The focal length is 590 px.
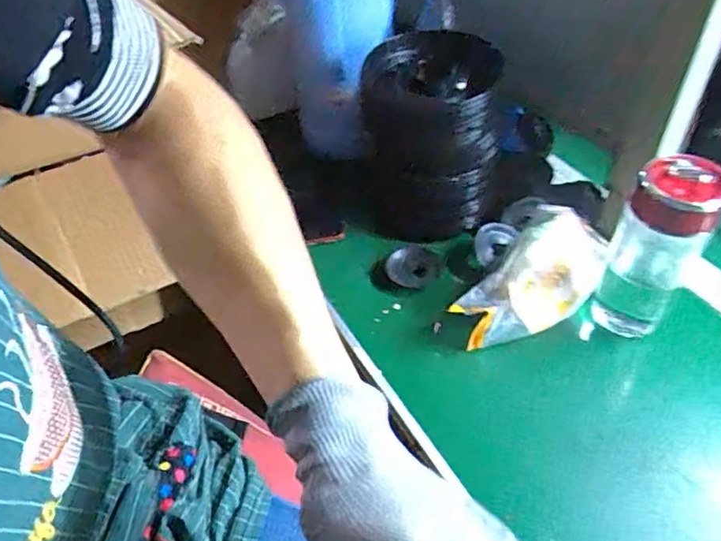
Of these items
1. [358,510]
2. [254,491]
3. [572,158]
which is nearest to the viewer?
[358,510]

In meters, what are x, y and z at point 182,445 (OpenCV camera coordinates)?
(-0.122, 0.121, 0.397)

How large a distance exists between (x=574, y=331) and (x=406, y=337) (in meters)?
0.167

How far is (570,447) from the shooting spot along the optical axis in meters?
0.515

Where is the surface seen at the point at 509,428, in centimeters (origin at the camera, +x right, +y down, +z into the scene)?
(13.5, 14.4, 53.5)

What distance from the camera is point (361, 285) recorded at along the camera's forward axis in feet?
2.095

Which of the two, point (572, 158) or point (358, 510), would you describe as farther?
point (572, 158)

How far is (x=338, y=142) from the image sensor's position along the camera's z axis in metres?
0.796

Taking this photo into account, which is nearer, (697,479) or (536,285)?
(697,479)

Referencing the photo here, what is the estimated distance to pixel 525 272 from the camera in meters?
0.582

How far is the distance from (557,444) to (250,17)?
60.5 centimetres

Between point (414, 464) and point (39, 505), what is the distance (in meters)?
0.165

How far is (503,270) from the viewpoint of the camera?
22.78 inches

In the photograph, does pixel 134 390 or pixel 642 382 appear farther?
pixel 642 382

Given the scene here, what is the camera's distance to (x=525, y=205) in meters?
0.667

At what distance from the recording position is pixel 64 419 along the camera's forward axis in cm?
26.6

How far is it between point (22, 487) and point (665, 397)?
51.8 centimetres

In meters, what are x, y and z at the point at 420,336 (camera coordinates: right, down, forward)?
(0.061, 0.067, 0.601)

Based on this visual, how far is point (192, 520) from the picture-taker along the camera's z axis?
37.6 cm

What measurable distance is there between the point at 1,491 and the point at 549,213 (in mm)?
562

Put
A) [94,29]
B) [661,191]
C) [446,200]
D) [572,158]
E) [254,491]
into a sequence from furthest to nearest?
[572,158] → [446,200] → [661,191] → [254,491] → [94,29]

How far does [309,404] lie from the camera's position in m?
0.241

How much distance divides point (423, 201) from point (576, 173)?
24.3 cm
